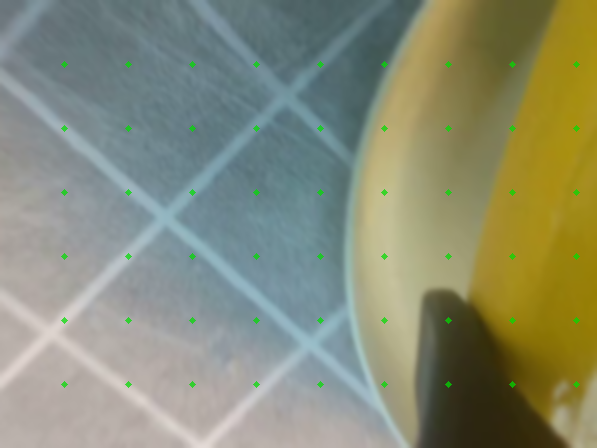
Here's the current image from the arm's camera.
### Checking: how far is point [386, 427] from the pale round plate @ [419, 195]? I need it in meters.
0.067 m

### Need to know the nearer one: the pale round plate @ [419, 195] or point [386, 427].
The pale round plate @ [419, 195]

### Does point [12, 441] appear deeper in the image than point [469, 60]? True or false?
True

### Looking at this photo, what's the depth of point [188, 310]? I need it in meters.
0.170 m

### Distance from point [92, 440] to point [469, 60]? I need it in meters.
0.128 m

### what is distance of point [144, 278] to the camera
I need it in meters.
0.167 m

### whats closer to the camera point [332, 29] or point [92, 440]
Point [332, 29]

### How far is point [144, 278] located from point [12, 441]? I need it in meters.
0.055 m

